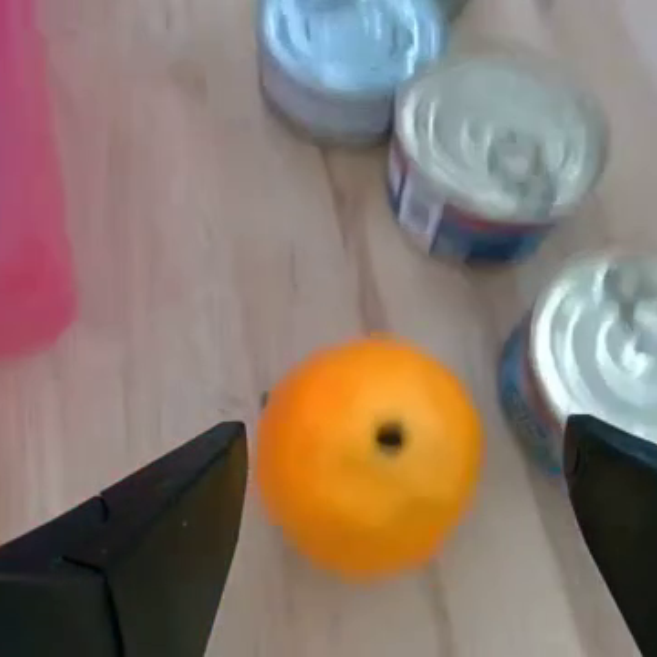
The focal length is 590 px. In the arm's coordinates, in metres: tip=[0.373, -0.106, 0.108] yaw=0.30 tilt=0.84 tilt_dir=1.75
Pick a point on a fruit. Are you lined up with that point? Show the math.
Fruit: at (367, 448)
Spot straight below the gripper: (365, 491)
Error right in the picture ≈ 0.000 m
Error up in the picture ≈ 0.010 m
Picture right, in the arm's axes = (cos(yaw), sin(yaw)) = (cos(0.30), sin(0.30)) = (0.955, 0.296)
Picture up, in the arm's axes = (-sin(yaw), cos(yaw)) = (-0.296, 0.955)
Move = error right × picture right + error up × picture up = 0.000 × (0.955, 0.296) + 0.010 × (-0.296, 0.955) = (-0.003, 0.010) m
New position = tip + move = (0.373, -0.106) + (-0.003, 0.010) = (0.370, -0.096) m
Distance to move = √((-0.003)² + 0.010²) = 0.010 m
Lined up (within 0.02 m)? 0.010 < 0.02, so yes
